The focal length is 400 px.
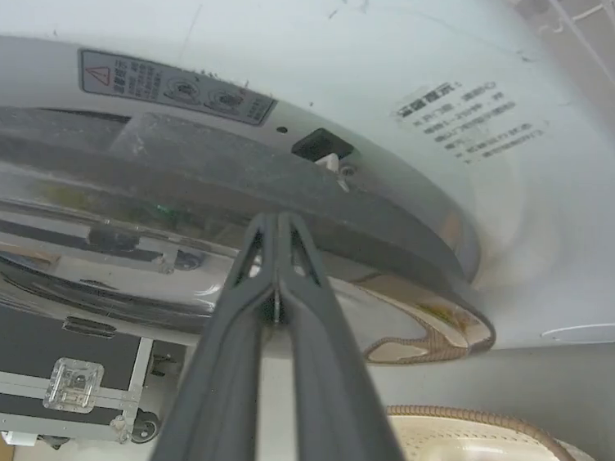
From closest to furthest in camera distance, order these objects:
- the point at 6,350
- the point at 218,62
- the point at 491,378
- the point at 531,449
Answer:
the point at 218,62, the point at 531,449, the point at 491,378, the point at 6,350

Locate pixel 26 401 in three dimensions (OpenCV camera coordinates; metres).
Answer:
(-0.663, 0.408, 0.906)

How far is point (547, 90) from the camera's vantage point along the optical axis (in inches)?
4.91

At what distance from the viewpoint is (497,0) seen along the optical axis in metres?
0.098

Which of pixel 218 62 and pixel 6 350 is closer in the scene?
pixel 218 62

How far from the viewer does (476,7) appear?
0.325 ft

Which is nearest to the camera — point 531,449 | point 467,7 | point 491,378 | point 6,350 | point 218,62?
point 467,7

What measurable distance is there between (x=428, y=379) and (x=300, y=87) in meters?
0.615

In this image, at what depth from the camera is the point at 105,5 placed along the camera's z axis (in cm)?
10.3

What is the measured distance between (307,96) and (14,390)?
110.9 centimetres

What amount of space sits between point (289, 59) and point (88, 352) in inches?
45.36

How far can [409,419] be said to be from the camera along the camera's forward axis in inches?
20.00

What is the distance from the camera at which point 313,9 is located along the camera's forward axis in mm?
102

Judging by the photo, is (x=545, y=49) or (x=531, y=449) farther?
(x=531, y=449)

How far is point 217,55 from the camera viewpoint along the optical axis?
11.8 centimetres

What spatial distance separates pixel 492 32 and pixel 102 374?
1209 millimetres

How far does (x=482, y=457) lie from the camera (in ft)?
1.784

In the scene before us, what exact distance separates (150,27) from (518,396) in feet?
1.971

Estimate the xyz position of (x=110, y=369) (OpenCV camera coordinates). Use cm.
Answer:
(-53.8, 38.3, 107.7)

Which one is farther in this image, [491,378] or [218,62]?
[491,378]

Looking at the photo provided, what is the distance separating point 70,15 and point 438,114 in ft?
0.389

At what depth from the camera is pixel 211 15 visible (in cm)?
10.6

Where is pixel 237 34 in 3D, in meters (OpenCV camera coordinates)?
(-0.020, -0.057, 0.111)
